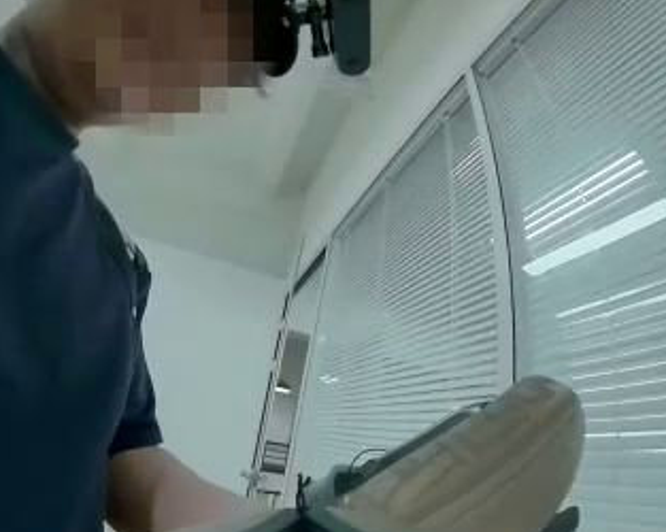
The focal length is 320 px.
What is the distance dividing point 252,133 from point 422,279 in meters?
2.216

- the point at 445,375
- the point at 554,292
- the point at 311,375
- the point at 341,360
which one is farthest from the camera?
the point at 311,375

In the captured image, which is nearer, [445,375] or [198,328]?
[445,375]

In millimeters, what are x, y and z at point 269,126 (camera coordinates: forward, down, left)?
(2523, -1116, 481)

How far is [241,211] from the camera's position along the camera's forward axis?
9.246 ft

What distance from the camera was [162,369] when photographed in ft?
6.701

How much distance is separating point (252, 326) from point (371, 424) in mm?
1743

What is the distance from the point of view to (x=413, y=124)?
136.0cm

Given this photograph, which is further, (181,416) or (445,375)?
(181,416)

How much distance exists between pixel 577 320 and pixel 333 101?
2.233 meters

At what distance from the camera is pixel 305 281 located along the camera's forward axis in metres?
2.525

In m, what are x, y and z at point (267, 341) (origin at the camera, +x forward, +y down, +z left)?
(2.408, 0.579, 0.515)

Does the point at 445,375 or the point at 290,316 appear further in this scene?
the point at 290,316

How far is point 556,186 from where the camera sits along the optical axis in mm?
582

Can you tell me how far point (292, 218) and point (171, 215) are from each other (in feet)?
3.486

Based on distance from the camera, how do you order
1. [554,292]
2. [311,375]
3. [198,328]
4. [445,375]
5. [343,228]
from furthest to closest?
[198,328]
[343,228]
[311,375]
[445,375]
[554,292]

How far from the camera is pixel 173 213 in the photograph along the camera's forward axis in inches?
102.02

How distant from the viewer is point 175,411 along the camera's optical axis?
194.8 cm

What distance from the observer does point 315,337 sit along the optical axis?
161.2 centimetres

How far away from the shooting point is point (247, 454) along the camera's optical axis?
6.555ft

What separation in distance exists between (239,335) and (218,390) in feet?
1.508

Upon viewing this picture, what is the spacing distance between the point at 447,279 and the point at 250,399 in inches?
74.80

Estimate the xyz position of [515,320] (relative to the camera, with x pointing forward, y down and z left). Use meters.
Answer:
(0.544, 0.085, -0.335)
